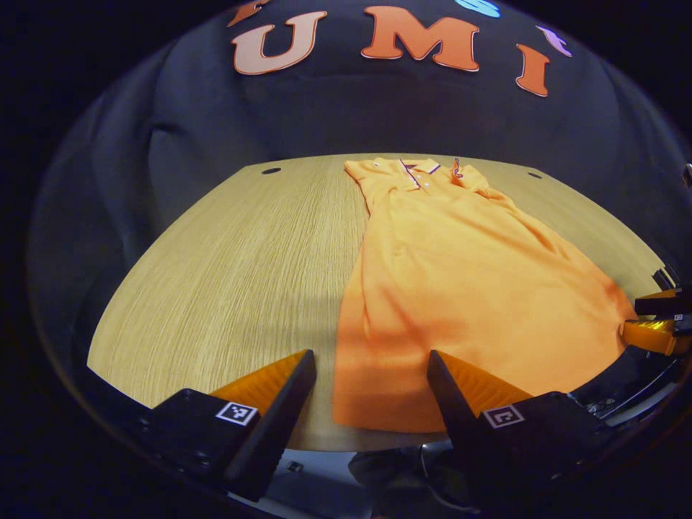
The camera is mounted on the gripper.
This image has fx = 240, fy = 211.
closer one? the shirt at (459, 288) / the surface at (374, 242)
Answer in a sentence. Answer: That would be the shirt at (459, 288).
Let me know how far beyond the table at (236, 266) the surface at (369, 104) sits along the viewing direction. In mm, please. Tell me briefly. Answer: Looks like 291 millimeters.
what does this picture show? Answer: it shows an orange collared garment lying on a wood-grain table, seen through a wide fisheye view with gripper fingers in front.
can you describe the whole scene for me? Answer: an orange collared shirt is spread out on a light wooden table, with black and orange gripper fingers reaching in from the bottom and another gripper touching the fabric at the right. behind the table hangs a dark cloth with colorful letters on it, including a big u, m and i.
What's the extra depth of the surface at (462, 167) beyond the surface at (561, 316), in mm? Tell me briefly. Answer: Around 310 millimeters, I think.
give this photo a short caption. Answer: robot grippers around an orange shirt laid out on a wooden table.
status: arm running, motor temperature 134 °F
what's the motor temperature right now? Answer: the motor temperature is 134 °F.
